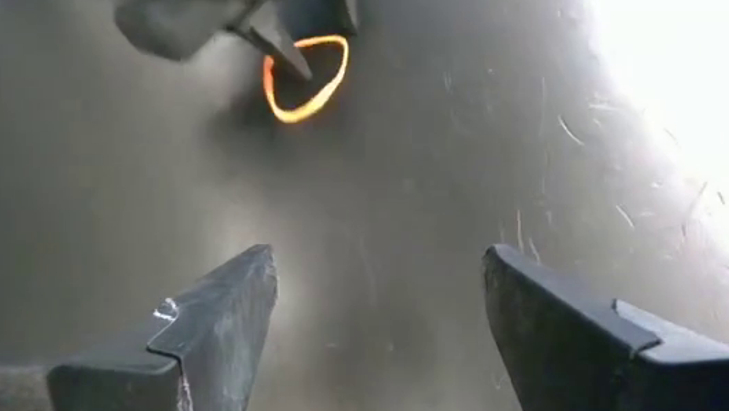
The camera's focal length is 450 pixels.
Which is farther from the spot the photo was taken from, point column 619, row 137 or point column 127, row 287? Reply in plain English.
That would be point column 619, row 137.
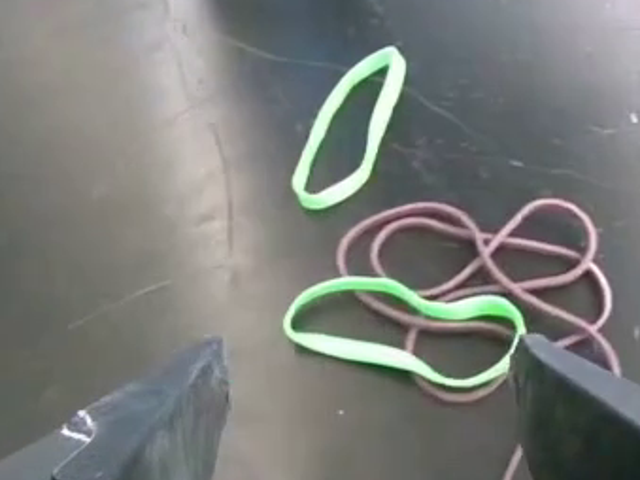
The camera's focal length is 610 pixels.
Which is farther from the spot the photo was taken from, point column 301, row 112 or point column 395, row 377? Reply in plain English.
That would be point column 301, row 112.
